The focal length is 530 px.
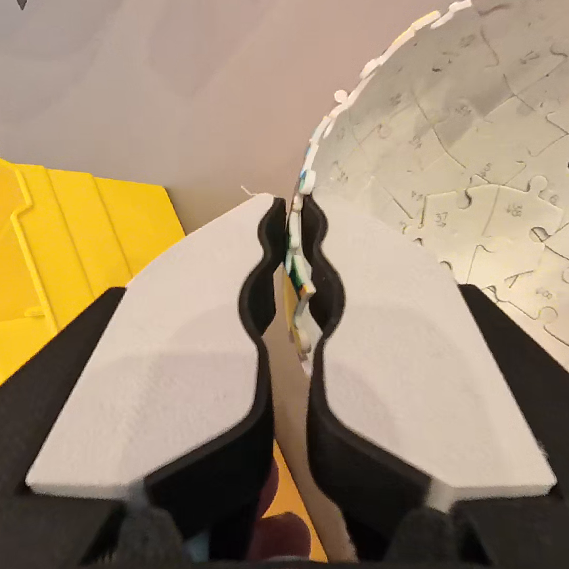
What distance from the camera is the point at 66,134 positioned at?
392mm

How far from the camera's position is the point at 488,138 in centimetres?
17.4

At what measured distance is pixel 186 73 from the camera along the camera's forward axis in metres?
0.30

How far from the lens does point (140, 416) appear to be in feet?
0.24

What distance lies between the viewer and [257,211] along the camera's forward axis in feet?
0.38

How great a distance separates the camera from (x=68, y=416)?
73 mm

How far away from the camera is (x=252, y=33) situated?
26.3 cm

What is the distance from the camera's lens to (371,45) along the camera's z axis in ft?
0.72
